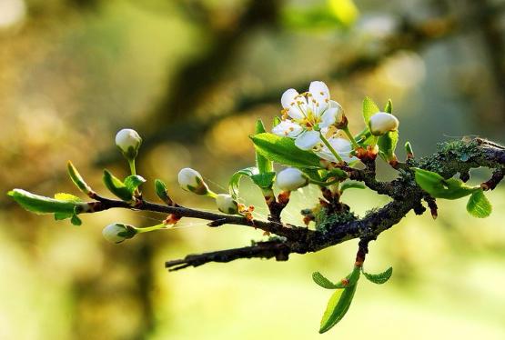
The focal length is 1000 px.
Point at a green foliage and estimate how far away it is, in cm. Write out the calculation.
Position in the image: (42, 203)
Endpoints: (7, 194), (74, 209)
Span in pixels = sqrt((74 - 7)^2 + (209 - 194)^2) = 69 px
Real span ≈ 1.6 cm
Distance = focal length * real span / span in pixels = 1000 * 1.6 / 69 = 23.2 cm
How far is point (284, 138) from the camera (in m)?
0.243
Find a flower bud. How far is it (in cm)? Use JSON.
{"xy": [118, 233], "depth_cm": 24.3}
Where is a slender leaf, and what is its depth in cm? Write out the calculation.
Position in the image: (284, 151)
Endpoints: (250, 137), (320, 165)
Span in pixels = sqrt((320 - 250)^2 + (165 - 137)^2) = 75 px
Real span ≈ 1.8 cm
Distance = focal length * real span / span in pixels = 1000 * 1.8 / 75 = 24.0 cm
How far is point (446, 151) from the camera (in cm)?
24.5
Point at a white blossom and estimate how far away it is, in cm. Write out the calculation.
Position in the image: (308, 115)
Endpoints: (287, 136), (328, 90)
Span in pixels = sqrt((328 - 287)^2 + (136 - 90)^2) = 62 px
Real span ≈ 1.6 cm
Distance = focal length * real span / span in pixels = 1000 * 1.6 / 62 = 25.8 cm
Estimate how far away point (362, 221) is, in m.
0.239
